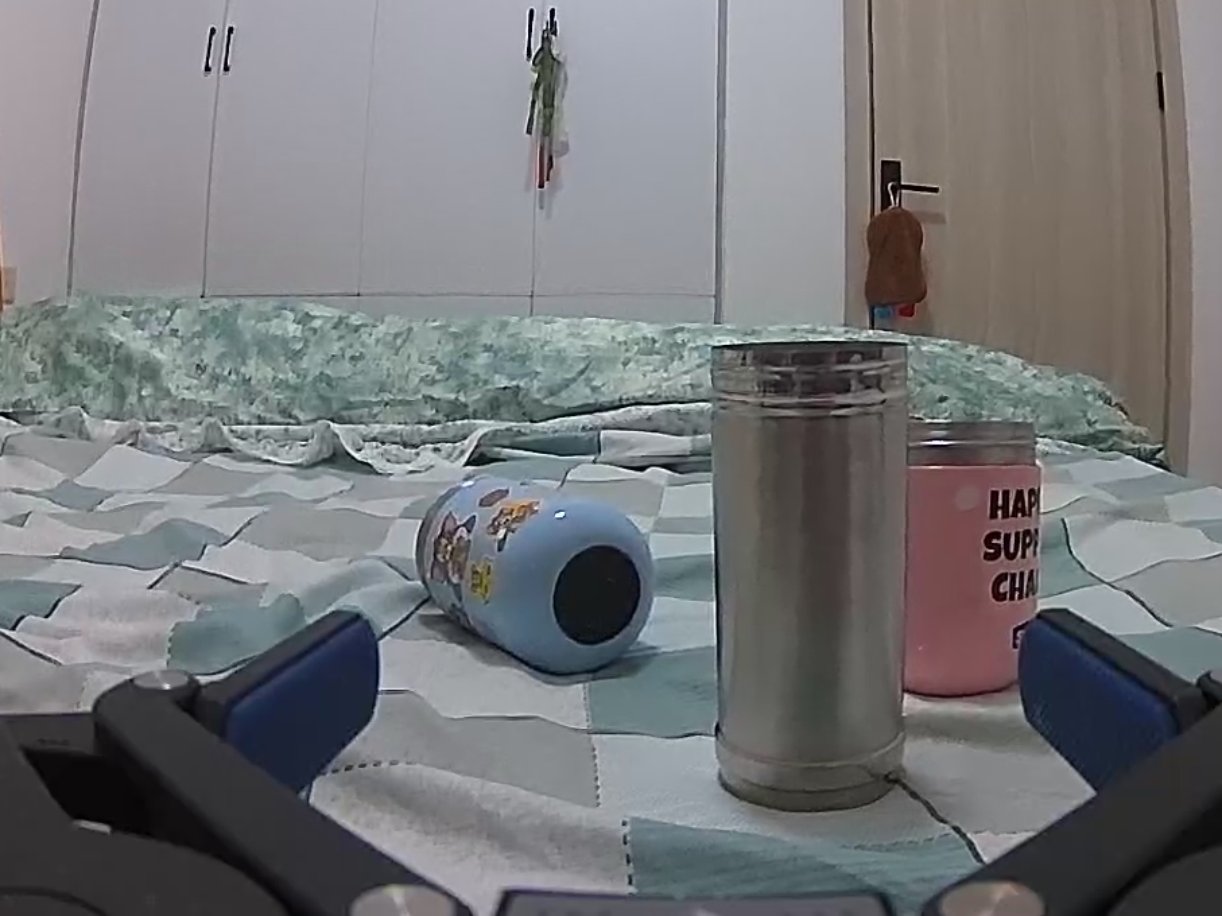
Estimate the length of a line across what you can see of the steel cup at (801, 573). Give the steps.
True span ~ 6.0 cm
Opposite edges: (714, 573), (904, 573)
Apparent span = 904 - 714 = 190 px
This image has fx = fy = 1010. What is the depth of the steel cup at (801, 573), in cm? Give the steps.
Depth = focal length * true span / apparent span = 1010 * 6.0 / 190 = 31.9 cm
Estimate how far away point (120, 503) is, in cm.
75.9
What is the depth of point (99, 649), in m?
0.377
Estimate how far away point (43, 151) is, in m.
2.151
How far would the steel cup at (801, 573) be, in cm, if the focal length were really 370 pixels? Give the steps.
Depth = focal length * true span / apparent span = 370 * 6.0 / 190 = 11.7 cm
